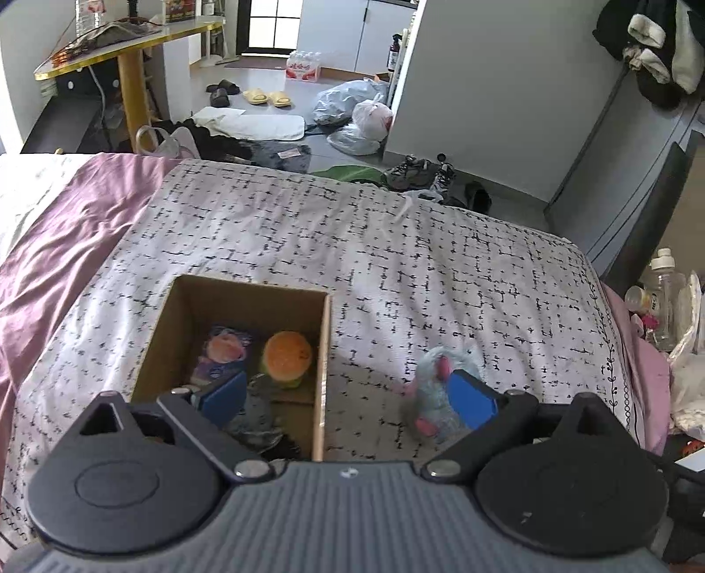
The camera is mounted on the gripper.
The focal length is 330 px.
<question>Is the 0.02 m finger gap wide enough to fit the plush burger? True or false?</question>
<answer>false</answer>
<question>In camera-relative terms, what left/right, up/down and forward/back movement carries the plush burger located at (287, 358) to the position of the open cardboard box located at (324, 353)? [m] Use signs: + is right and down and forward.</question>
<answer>+0.040, -0.015, -0.052</answer>
